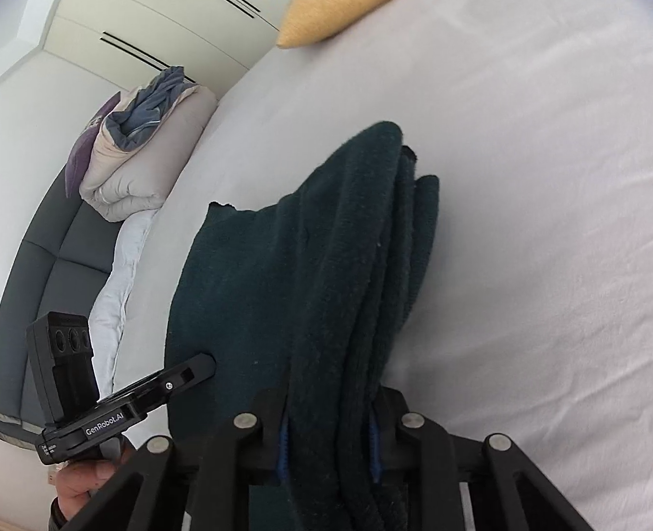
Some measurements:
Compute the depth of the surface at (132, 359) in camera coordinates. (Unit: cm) ~60.4 cm
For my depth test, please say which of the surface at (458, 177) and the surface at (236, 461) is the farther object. the surface at (458, 177)
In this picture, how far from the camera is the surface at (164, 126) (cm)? ~102.9 cm
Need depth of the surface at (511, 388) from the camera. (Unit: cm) ~10.4 cm
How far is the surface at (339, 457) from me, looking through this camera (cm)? ~8.1 cm
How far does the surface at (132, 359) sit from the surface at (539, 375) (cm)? ~79.2 cm
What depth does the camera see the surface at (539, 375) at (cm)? ~9.8 cm
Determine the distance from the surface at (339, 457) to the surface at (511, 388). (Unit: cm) ~8.2 cm
